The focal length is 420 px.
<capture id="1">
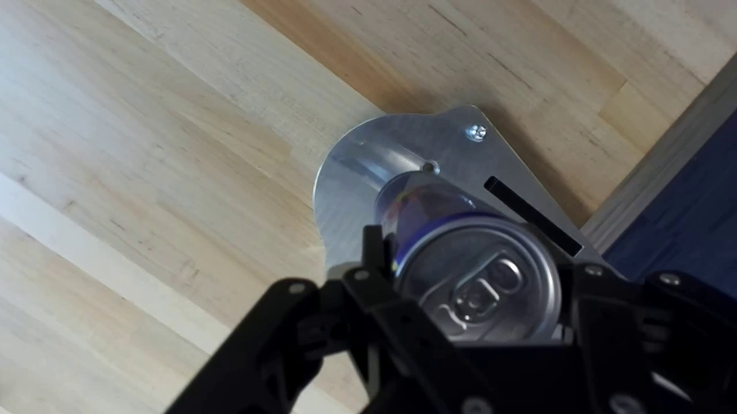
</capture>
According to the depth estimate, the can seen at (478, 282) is 13 centimeters from the camera.
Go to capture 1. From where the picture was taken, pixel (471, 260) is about 13 centimeters away.
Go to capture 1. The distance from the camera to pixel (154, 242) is 37 centimeters.
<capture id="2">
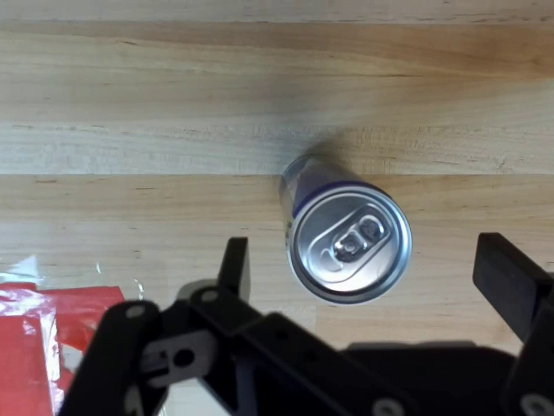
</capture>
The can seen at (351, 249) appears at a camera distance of 18 centimeters.
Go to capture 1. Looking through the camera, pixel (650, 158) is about 108 centimeters away.
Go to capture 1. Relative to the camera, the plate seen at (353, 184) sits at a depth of 34 centimeters.
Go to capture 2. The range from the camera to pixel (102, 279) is 31 centimeters.
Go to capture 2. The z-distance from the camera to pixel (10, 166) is 30 centimeters.
